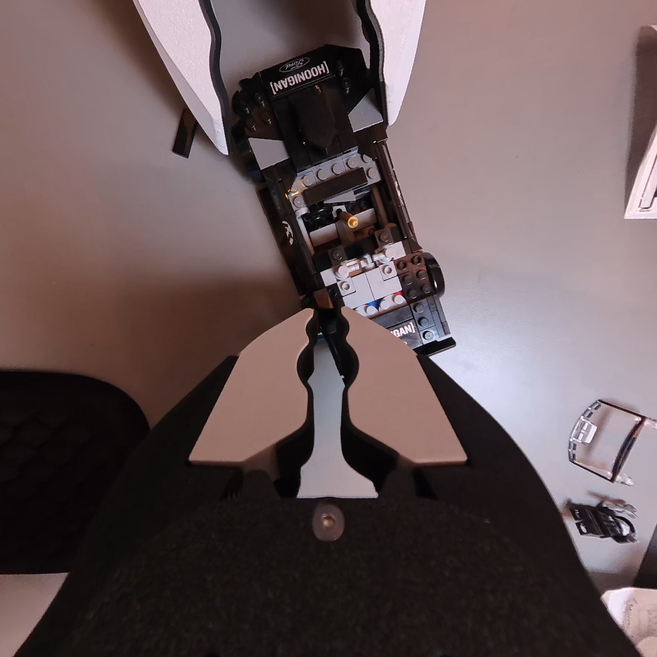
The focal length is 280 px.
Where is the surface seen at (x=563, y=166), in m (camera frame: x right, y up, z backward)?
(0.141, 0.097, -0.165)

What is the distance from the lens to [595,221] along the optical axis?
0.171 meters

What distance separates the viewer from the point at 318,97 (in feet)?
0.419

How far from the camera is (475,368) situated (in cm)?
18.3

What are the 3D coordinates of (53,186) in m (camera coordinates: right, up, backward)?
(-0.158, 0.081, -0.158)

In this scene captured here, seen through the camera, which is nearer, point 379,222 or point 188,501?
point 188,501

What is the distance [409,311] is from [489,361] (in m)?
0.078

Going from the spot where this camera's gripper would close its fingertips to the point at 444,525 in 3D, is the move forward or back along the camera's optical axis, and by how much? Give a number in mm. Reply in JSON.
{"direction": "back", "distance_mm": 95}

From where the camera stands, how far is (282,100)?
0.427 ft

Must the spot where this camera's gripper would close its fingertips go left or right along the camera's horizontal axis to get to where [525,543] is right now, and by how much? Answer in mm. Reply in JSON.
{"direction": "right", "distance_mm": 36}

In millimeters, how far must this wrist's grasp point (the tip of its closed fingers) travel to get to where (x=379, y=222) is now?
58

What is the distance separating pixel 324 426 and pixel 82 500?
15.1 centimetres

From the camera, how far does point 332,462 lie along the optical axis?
0.189m

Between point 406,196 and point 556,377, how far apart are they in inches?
6.12

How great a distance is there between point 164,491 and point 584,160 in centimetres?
25.5

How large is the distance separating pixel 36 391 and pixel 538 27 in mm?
352

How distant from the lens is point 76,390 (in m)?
0.164

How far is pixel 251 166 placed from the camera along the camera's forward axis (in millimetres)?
141

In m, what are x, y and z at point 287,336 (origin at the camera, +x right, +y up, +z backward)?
(-0.016, -0.003, -0.106)

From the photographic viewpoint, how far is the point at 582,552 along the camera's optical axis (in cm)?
20.6

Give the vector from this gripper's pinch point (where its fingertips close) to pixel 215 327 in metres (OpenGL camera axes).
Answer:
(-0.071, -0.008, -0.029)

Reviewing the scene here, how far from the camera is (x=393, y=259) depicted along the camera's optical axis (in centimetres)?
14.5

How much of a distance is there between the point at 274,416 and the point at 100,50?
0.716ft

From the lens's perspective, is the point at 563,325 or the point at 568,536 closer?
the point at 568,536
